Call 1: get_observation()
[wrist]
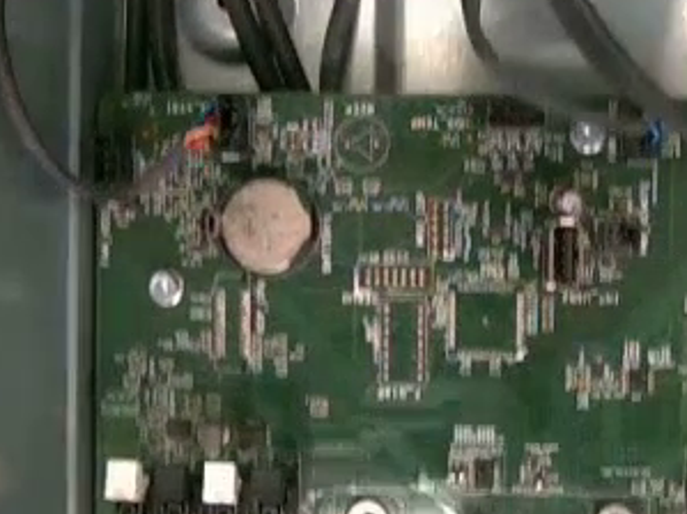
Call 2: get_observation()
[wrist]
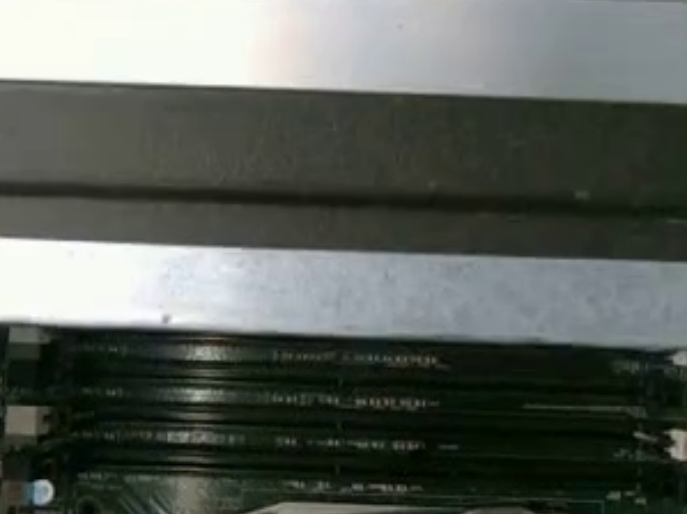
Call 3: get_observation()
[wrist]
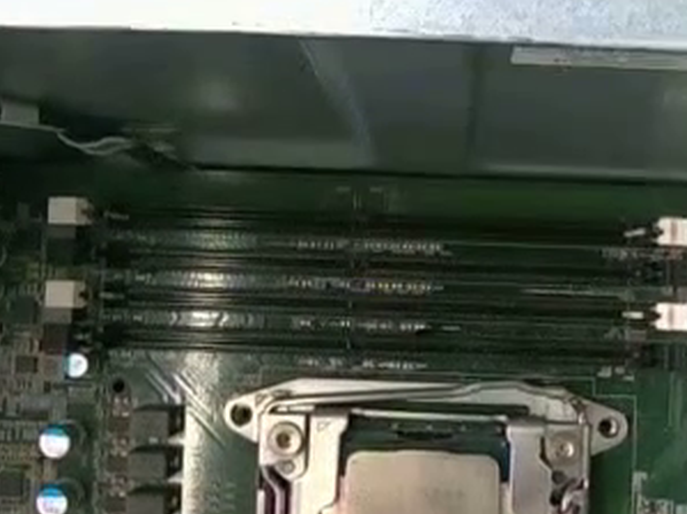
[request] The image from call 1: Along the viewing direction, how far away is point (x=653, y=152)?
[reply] Approx. 0.190 metres.
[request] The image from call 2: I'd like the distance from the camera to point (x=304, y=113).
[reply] Approx. 0.069 metres.
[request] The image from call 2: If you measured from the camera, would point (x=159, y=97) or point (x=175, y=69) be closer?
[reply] Point (x=159, y=97).
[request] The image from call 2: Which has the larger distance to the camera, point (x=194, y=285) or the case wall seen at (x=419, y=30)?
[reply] The case wall seen at (x=419, y=30).
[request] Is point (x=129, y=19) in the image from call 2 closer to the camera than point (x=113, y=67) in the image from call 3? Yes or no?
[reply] No.
